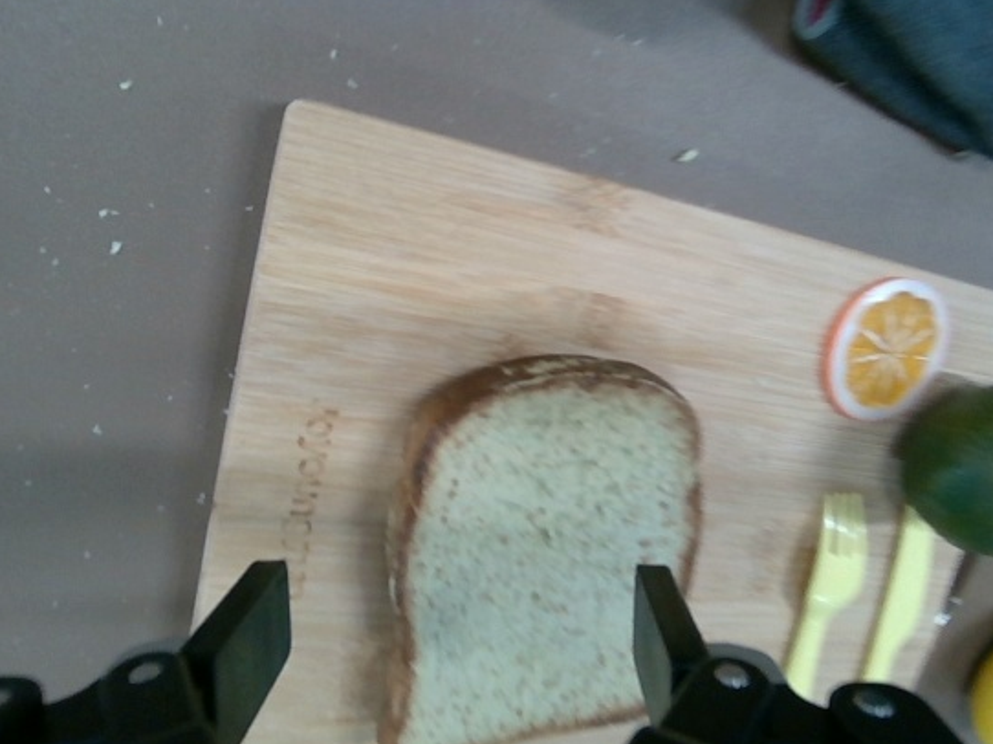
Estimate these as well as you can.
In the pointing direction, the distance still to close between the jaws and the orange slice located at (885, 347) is 11 cm.
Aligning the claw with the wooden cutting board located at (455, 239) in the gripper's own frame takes 1 cm to the left and 8 cm up.
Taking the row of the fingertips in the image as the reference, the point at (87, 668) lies below it.
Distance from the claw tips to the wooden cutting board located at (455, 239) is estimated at 10 cm.
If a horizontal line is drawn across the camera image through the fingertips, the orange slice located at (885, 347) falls above it.
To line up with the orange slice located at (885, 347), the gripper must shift right.
